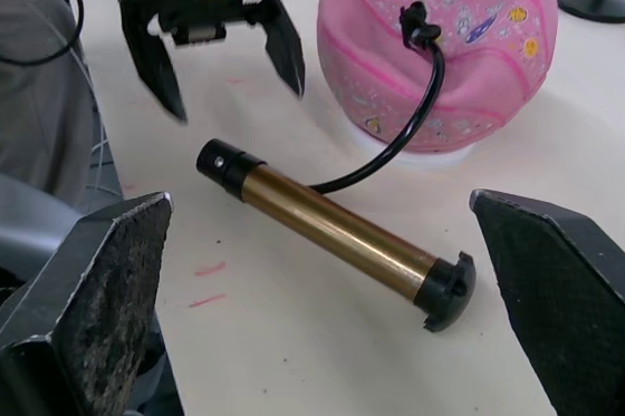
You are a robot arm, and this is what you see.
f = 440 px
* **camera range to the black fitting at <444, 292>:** 0.222 m.
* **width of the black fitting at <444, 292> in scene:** 0.025 m.
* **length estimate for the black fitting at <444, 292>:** 0.045 m.
